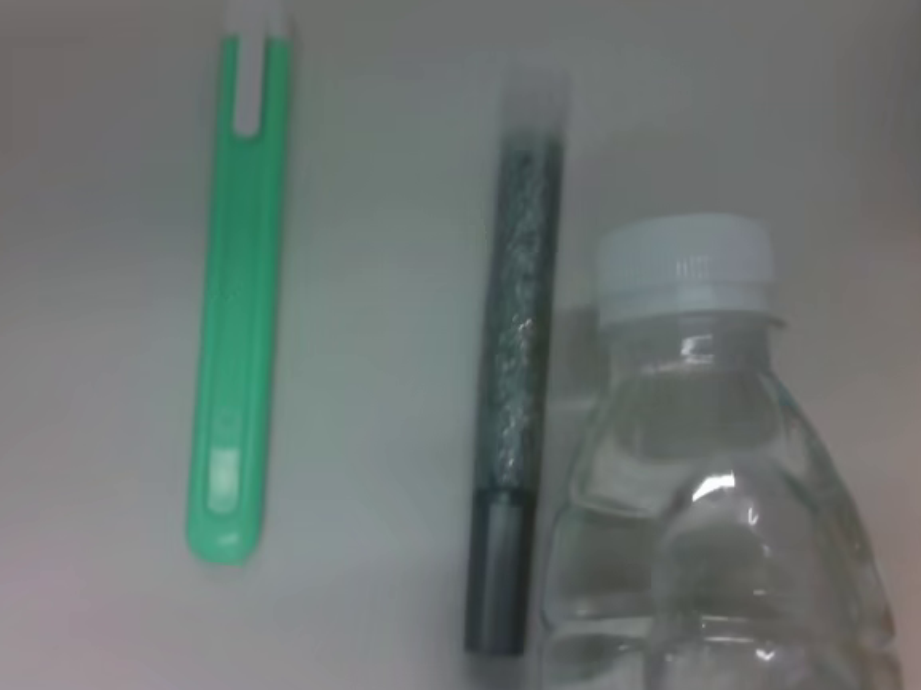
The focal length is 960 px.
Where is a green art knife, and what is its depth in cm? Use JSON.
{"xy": [238, 297], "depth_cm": 21.6}
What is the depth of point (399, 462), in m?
0.213
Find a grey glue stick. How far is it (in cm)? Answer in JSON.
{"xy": [514, 377], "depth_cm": 21.4}
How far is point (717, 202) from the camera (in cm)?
22.9
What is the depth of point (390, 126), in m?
0.231
